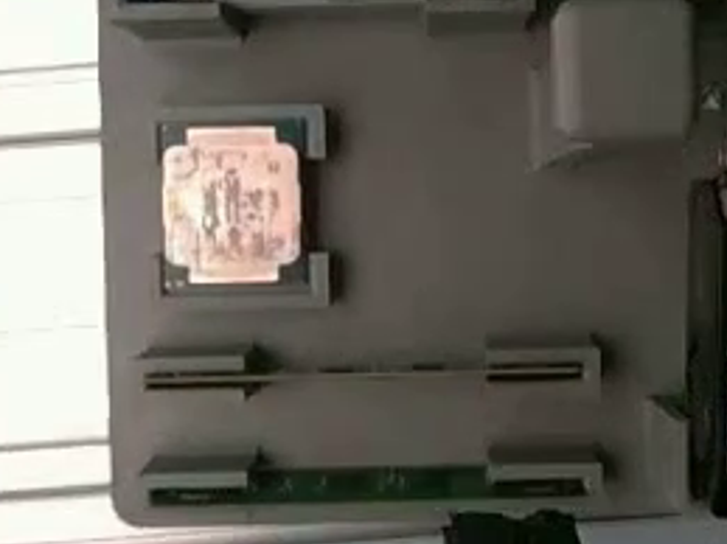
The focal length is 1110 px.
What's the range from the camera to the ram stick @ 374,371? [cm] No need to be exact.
Around 35 cm
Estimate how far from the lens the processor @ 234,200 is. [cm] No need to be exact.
Around 35 cm
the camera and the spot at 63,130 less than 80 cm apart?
Yes
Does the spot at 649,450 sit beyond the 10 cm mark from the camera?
Yes
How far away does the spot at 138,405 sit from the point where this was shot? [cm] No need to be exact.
Around 37 cm
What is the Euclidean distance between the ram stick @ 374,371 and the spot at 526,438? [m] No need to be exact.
Around 0.05 m
